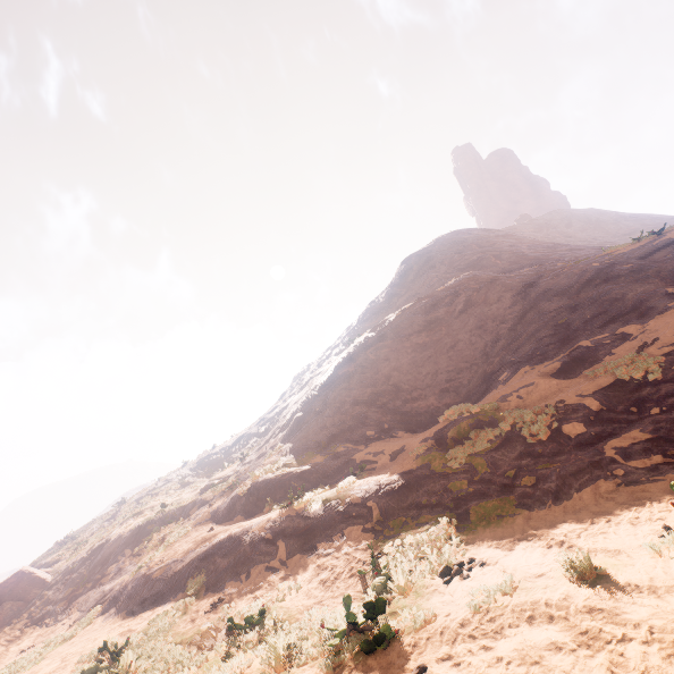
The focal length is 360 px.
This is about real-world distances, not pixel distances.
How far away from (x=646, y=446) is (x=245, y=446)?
30387 mm

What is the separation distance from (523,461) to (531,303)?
10.5m

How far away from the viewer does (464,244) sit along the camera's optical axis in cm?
3691

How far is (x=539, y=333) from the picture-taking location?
14760 millimetres

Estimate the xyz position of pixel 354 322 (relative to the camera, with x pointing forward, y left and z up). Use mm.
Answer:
(42153, -2097, 1565)

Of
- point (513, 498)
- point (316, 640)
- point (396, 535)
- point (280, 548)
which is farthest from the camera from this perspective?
point (280, 548)

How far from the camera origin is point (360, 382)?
19.4 m

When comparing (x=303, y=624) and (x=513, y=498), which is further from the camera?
(x=513, y=498)

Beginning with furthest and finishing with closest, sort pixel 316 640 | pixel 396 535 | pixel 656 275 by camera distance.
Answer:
pixel 656 275 → pixel 396 535 → pixel 316 640

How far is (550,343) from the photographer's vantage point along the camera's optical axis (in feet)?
45.3

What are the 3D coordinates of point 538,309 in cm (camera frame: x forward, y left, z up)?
(1610, -905, 122)

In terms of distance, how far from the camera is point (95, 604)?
15.4 meters

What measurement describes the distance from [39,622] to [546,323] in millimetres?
27174

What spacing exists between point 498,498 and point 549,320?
31.8 ft

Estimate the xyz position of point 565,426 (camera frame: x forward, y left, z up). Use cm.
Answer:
(853, -548, -215)

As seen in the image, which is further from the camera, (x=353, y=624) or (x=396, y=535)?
(x=396, y=535)

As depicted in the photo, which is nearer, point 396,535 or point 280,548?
point 396,535

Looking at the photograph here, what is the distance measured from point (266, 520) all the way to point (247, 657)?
567 centimetres

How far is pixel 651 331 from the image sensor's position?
10.3m

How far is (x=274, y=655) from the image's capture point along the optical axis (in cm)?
539

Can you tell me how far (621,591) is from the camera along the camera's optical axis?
4.12m

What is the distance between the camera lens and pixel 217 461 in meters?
33.3

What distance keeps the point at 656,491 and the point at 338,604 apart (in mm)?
6039
